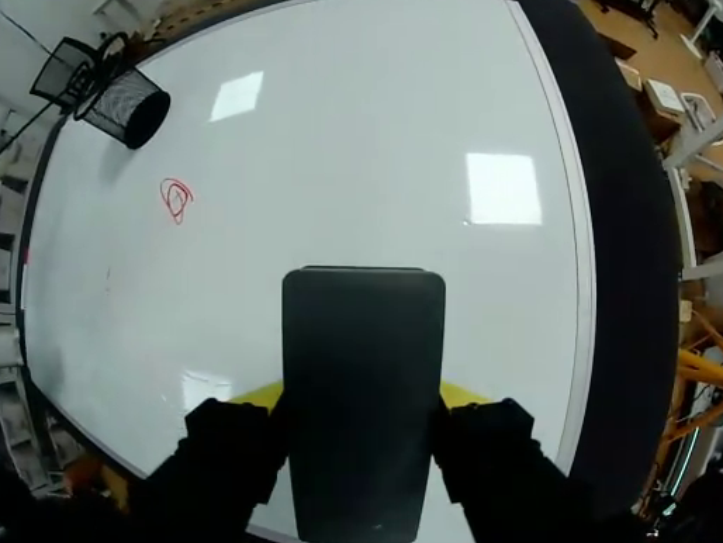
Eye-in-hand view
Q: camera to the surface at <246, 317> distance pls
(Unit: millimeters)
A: The camera is 205 millimetres from the surface at <246, 317>.
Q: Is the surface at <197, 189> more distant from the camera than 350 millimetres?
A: no
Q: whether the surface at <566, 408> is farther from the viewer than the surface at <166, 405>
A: no
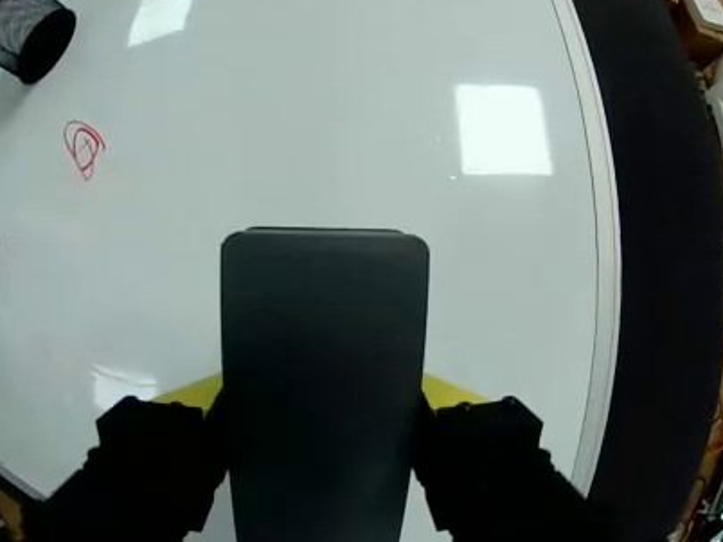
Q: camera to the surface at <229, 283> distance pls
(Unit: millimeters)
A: The camera is 84 millimetres from the surface at <229, 283>.
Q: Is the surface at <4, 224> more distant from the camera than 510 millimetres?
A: no
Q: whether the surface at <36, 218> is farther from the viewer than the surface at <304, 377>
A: yes
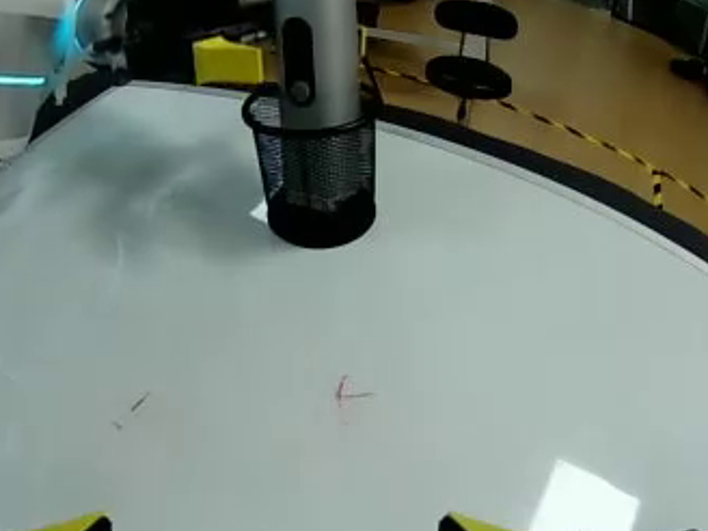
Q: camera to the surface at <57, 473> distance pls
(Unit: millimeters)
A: The camera is 201 millimetres from the surface at <57, 473>.
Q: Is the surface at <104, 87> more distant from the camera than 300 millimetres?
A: yes
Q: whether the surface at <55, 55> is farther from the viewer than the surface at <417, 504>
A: yes
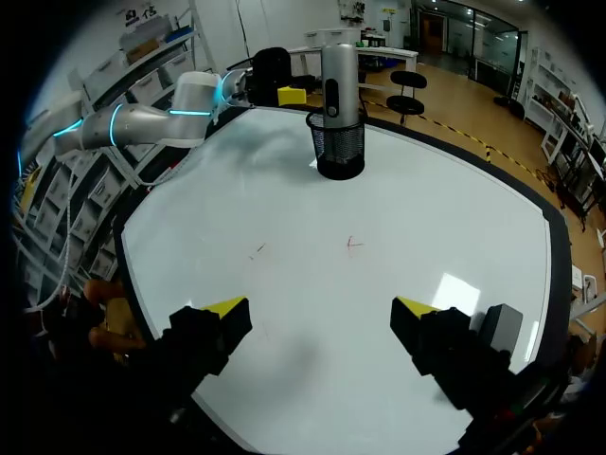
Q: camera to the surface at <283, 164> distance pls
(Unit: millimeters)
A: The camera is 356 millimetres from the surface at <283, 164>.
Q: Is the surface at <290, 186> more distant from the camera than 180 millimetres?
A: yes
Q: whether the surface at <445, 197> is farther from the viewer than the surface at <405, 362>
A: yes
